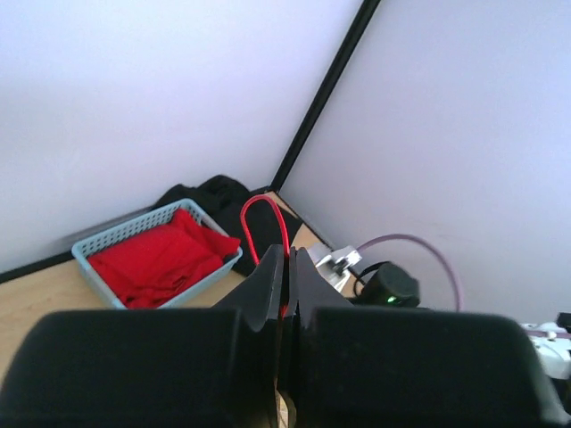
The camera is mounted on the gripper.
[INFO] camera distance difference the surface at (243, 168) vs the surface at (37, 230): 362 millimeters
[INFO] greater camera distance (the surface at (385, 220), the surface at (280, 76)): the surface at (385, 220)
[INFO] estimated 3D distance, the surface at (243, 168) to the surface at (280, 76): 297 millimeters
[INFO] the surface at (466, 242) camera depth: 873 millimeters
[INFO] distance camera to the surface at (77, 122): 571 millimeters
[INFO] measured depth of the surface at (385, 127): 931 millimeters
